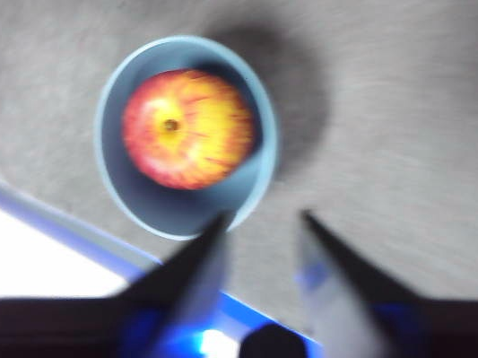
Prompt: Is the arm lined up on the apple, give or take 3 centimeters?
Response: no

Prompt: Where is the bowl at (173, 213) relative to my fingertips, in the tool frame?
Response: left: 6.0 centimeters, down: 6.7 centimeters, forward: 11.3 centimeters

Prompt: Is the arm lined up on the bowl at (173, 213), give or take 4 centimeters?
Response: no

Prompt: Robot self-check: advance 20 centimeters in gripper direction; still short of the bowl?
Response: no

